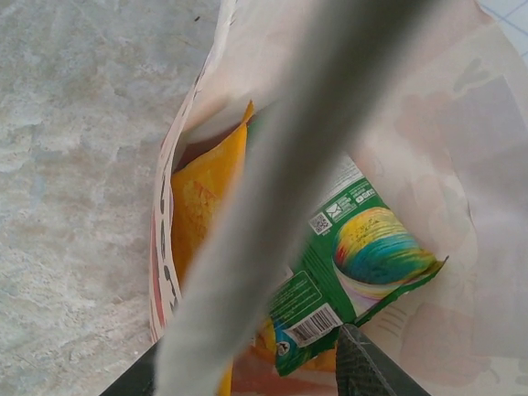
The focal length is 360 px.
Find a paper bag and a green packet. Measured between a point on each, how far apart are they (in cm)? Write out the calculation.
Paper bag: pixel (453, 150), depth ≈ 21.2 cm
Green packet: pixel (361, 260), depth ≈ 22.4 cm
Difference across the image ≈ 8.4 cm
Depth difference = 22.4 - 21.2 = 1.2 cm
Distance = √(difference across the image² + depth difference²) = √(8.4² + 1.2²) = 8.5 cm
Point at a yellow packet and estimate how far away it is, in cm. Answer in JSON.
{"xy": [200, 187], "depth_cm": 14.2}
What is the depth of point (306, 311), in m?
0.228
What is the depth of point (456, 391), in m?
0.182
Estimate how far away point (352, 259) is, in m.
0.225
